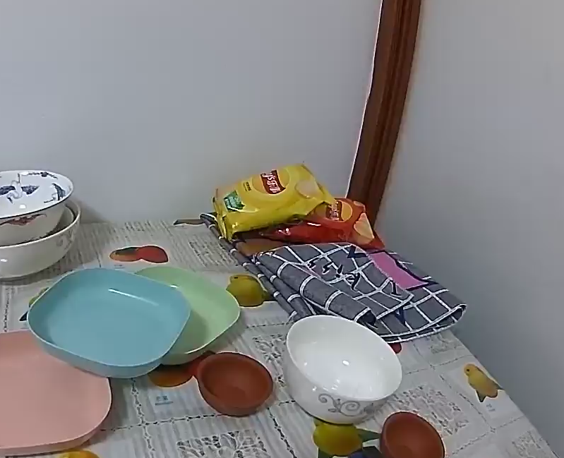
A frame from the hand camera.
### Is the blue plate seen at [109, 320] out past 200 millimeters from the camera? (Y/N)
Y

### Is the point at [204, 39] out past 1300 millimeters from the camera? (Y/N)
N

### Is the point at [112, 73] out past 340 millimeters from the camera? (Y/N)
Y

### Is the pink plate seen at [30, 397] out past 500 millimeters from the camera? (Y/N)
N

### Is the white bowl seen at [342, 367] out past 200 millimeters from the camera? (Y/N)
Y

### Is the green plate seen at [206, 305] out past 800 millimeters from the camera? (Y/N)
N

